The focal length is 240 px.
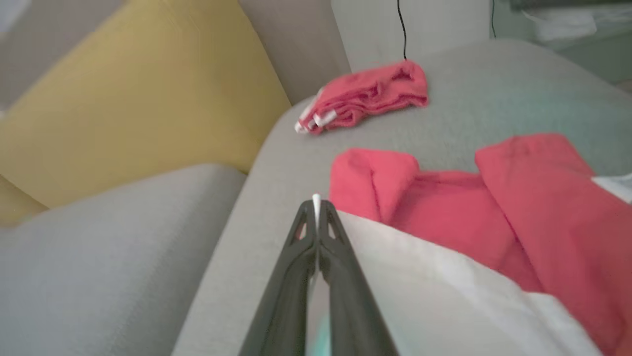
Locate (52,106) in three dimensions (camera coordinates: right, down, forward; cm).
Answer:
(-69.3, -21.6, 59.5)

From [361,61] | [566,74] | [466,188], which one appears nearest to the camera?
[466,188]

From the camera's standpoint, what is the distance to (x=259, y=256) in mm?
243

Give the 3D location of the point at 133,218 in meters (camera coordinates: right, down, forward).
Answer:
(-0.356, 0.059, 0.461)

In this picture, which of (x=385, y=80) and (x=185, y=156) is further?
(x=185, y=156)

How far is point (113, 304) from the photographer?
330mm

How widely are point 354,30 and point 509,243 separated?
3.140ft

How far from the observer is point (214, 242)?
0.44 m

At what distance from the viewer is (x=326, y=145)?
332mm

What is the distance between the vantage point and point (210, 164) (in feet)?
1.87

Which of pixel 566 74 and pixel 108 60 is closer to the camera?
pixel 566 74

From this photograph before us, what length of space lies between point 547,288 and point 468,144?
14.7 cm

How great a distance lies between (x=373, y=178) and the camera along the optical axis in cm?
19.6

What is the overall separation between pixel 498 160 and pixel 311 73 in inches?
26.89

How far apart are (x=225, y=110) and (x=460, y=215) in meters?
0.51

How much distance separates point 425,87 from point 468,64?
0.10 metres

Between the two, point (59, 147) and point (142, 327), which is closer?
point (142, 327)

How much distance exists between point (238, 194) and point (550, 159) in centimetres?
50.4

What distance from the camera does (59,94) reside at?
0.57 meters

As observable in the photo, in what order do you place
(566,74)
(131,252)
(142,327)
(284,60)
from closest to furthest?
(566,74)
(142,327)
(131,252)
(284,60)

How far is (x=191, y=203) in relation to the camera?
0.46 meters

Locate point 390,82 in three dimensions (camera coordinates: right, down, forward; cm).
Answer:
(10.5, -14.9, 33.6)

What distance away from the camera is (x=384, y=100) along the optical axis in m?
0.31
